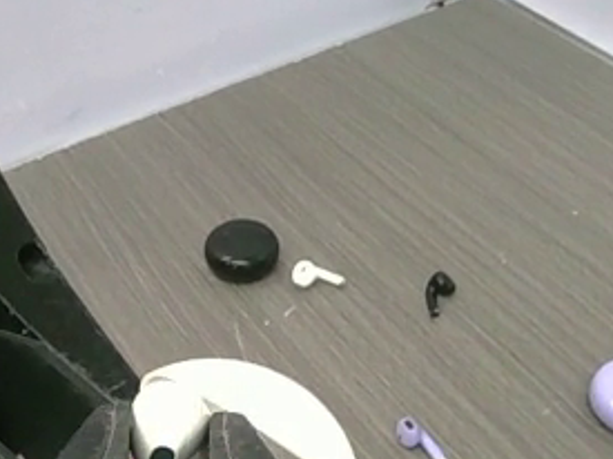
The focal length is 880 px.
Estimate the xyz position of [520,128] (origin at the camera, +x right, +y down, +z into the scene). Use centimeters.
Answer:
(15.8, -7.4, 69.8)

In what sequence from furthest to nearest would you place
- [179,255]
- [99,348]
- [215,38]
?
[215,38] → [179,255] → [99,348]

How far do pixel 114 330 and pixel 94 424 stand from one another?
41.7 cm

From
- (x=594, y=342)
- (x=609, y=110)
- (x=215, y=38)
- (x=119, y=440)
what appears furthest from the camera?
(x=215, y=38)

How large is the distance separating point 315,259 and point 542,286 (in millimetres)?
143

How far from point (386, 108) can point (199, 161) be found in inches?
6.17

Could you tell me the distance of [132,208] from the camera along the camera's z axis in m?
0.625

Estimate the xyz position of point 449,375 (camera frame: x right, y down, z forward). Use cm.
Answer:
(8.1, 8.5, 51.6)

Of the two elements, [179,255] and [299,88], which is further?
[299,88]

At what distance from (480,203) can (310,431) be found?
1.620 ft

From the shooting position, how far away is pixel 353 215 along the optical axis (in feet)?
2.036

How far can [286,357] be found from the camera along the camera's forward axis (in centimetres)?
52.4

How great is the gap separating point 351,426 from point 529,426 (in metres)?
0.096

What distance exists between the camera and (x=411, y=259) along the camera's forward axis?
23.15 inches

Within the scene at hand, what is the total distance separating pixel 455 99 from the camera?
72.7cm

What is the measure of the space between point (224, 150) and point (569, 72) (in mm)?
289

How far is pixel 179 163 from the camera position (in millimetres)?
664

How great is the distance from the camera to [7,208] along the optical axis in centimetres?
17.9

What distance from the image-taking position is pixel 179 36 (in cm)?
76.4

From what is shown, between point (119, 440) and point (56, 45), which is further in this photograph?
point (56, 45)

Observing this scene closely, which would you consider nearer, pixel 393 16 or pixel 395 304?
pixel 395 304

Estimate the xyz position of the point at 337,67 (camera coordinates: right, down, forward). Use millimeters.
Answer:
(24, -134, 762)

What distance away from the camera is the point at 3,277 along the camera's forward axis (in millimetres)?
174
